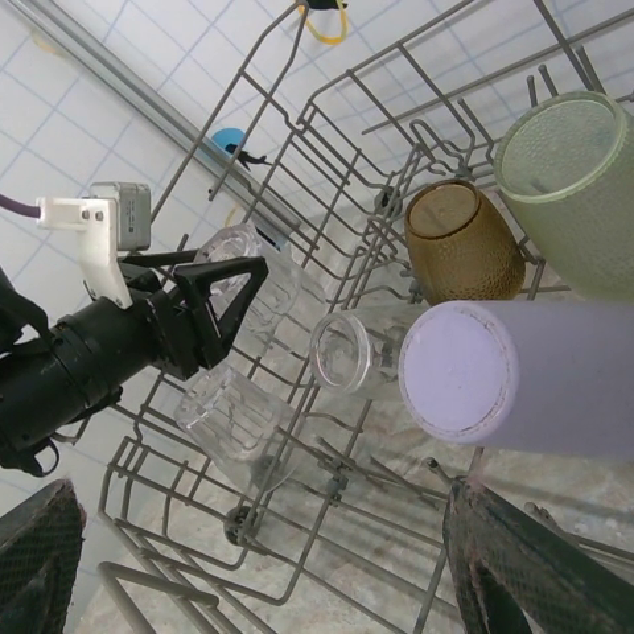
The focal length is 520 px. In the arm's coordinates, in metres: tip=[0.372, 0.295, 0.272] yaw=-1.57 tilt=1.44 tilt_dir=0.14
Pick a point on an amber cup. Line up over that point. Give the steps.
Amber cup: at (461, 243)
Spot straight below the gripper: right of the image
Error right in the image: about 0.032 m (as if seen from straight overhead; perspective puts the point's pixel left of the landing spot)
Error up in the image: about 0.229 m
Image right, in the arm's axes = (cos(yaw), sin(yaw)) = (cos(-1.57), sin(-1.57)) = (0.001, -1.000)
Image up, in the arm's axes = (-sin(yaw), cos(yaw)) = (1.000, 0.001)
Move = error right * image right + error up * image up = 0.032 * (0.001, -1.000) + 0.229 * (1.000, 0.001) = (0.229, -0.032) m
New position = tip + move = (0.372, 0.295) + (0.229, -0.032) = (0.601, 0.263) m
Length of the move = sqrt(0.229^2 + (-0.032)^2) = 0.231 m
Lined up already (within 0.02 m)? 0.231 >= 0.02, so no
